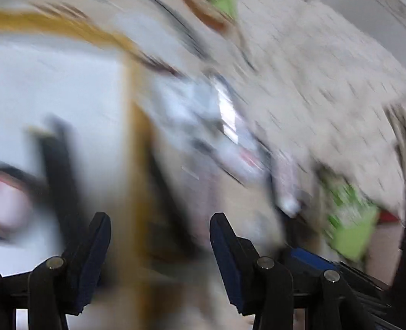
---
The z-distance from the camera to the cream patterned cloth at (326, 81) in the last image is 35.3 centimetres.
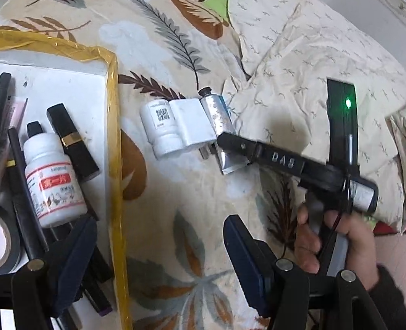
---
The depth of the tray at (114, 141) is 17.7 centimetres.
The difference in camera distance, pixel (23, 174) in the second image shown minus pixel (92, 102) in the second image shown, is -7.6 centimetres.
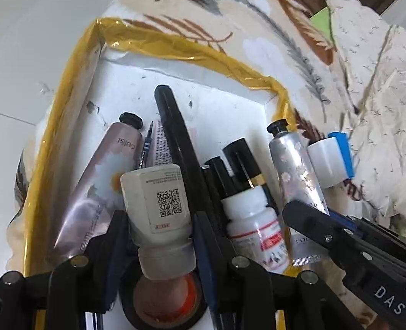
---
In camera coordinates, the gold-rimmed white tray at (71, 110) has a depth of 12.1 centimetres.
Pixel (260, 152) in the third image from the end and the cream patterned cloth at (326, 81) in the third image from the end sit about 18.8 centimetres from each other.
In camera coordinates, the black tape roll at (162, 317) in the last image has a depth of 12.8 centimetres.
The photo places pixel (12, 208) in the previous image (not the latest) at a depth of 12.9 centimetres.
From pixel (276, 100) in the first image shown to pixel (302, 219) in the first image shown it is 18.4 centimetres.
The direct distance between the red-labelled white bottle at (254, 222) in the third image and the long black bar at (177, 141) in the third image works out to 7.3 centimetres.
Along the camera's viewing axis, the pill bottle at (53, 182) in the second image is 12.2 centimetres out.
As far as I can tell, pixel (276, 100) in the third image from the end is 34.0 centimetres from the camera.
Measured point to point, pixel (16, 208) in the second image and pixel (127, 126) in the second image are 13.7 centimetres apart.
